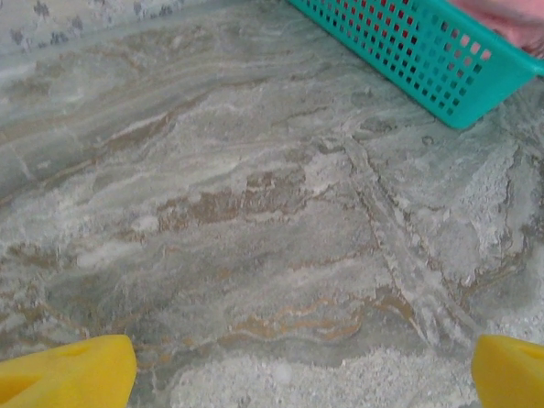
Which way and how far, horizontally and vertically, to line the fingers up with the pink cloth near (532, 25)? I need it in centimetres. right: 21.2 cm, up: 9.3 cm
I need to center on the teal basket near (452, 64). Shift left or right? right
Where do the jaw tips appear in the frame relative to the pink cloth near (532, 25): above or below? below
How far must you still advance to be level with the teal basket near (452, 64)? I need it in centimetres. 28.4 cm
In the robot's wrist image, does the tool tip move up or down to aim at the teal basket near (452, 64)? up
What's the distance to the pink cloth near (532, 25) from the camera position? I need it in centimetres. 32.9 cm
